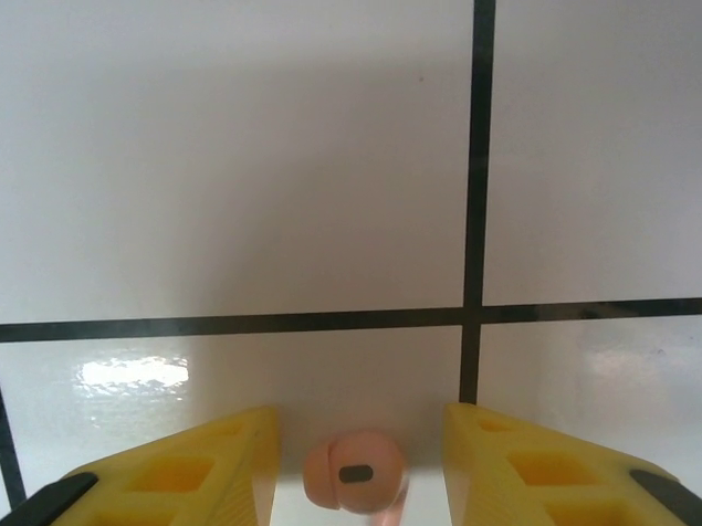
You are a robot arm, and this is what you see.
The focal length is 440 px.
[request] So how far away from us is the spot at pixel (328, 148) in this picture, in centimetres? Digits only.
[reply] 8.1
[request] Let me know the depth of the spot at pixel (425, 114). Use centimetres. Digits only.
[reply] 8.0
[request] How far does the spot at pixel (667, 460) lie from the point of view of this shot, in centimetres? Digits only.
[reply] 10.1
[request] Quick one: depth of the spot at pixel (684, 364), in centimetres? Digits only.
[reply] 9.5
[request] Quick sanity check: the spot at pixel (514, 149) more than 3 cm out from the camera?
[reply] Yes
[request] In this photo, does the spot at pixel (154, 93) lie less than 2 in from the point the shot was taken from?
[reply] No
